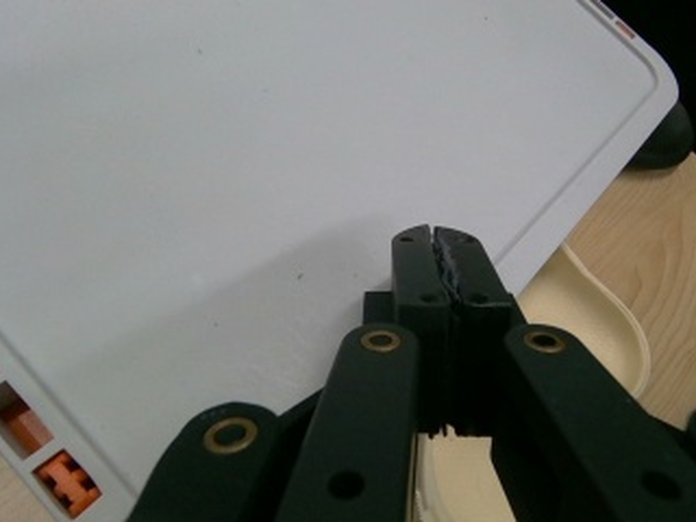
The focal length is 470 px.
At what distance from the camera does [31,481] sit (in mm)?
78

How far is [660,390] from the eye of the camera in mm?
325

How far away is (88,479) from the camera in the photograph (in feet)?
0.268

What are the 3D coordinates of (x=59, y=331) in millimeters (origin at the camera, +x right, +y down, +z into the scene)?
(-52, 13, 90)

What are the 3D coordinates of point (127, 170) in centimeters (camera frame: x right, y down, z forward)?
(-4.9, -2.0, 10.9)

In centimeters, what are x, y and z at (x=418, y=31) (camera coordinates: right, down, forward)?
(2.4, -7.6, 15.5)

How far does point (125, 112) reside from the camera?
4.51 inches

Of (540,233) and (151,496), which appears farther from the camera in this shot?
(540,233)

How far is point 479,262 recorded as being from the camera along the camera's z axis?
0.089m

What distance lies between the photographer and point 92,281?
96 mm

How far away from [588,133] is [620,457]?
0.449ft

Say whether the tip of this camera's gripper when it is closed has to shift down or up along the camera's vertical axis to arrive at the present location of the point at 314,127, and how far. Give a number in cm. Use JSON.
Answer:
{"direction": "up", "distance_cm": 3.8}

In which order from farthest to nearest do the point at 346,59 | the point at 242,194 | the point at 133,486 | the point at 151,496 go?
the point at 346,59 > the point at 242,194 > the point at 133,486 > the point at 151,496

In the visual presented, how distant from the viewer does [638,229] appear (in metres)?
0.394

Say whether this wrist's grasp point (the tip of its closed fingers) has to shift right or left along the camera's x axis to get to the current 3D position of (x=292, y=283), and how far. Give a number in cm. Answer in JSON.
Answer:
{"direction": "left", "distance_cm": 3.1}

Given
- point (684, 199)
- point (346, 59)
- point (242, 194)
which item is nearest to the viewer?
point (242, 194)

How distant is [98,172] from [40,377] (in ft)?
0.146

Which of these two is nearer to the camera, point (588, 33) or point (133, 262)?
point (133, 262)

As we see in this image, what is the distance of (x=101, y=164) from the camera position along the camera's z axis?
108 mm

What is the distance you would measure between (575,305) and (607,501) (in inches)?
12.96

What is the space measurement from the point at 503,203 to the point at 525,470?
0.272 ft

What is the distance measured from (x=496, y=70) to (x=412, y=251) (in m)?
0.096

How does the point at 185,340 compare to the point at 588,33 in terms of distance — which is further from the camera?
the point at 588,33

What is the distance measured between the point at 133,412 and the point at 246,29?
0.344ft

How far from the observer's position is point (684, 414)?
0.320 meters

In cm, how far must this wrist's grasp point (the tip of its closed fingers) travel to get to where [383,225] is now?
1.7

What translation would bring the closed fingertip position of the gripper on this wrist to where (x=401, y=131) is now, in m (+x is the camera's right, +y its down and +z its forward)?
(-0.003, -0.039, 0.024)
